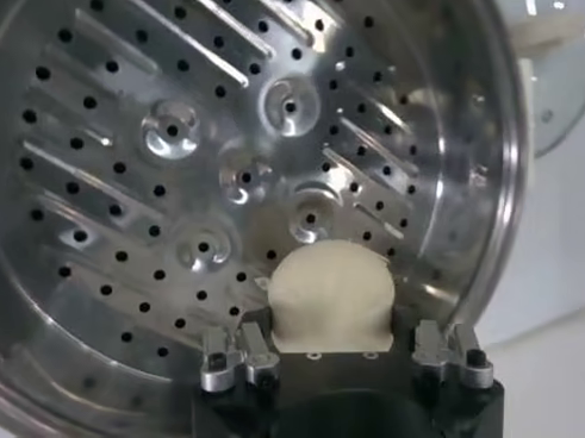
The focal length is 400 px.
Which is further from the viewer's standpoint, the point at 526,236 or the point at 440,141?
the point at 526,236

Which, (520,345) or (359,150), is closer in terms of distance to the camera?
(359,150)

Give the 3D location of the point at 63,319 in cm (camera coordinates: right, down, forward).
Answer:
(-13.7, 6.0, 24.3)

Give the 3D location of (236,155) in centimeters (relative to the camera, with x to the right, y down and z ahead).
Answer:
(-3.5, -4.0, 25.0)

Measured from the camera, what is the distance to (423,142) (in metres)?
0.272

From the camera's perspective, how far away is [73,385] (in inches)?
9.11

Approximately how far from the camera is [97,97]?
22.3cm

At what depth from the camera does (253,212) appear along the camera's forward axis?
0.260m

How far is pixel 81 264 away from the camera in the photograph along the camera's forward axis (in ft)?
0.793

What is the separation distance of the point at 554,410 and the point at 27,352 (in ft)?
1.611

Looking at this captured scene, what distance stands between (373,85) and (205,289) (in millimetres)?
174

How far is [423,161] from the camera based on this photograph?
275 millimetres

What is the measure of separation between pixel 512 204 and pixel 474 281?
0.178ft

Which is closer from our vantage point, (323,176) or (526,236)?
(323,176)

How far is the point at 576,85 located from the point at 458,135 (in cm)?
31.1

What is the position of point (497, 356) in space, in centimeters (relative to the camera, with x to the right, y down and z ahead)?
(26.0, 17.4, 48.1)

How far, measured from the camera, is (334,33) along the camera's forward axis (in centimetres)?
24.4

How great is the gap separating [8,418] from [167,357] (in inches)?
3.76

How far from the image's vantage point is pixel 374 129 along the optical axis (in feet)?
0.867

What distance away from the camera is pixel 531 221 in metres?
0.466
